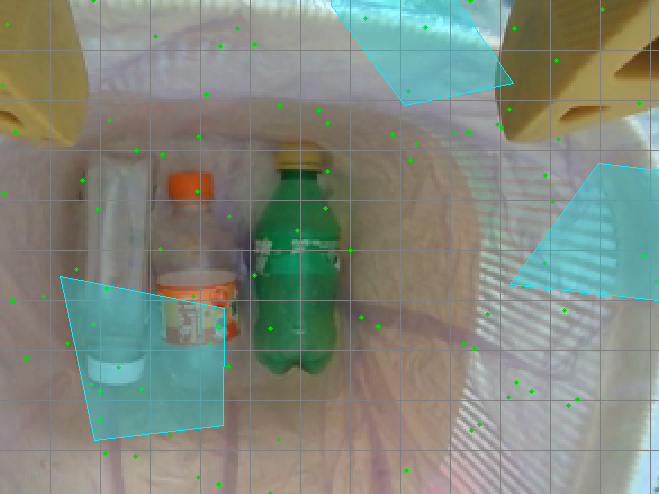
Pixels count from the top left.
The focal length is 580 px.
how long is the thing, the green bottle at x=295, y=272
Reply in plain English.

Measured along its longest side, the green bottle at x=295, y=272 is about 15.7 cm.

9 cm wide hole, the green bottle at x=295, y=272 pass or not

yes

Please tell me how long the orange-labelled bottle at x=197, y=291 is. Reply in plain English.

The longest side of the orange-labelled bottle at x=197, y=291 is approximately 16.6 cm.

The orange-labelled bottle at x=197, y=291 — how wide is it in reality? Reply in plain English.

The true width of the orange-labelled bottle at x=197, y=291 is 5.9 cm.

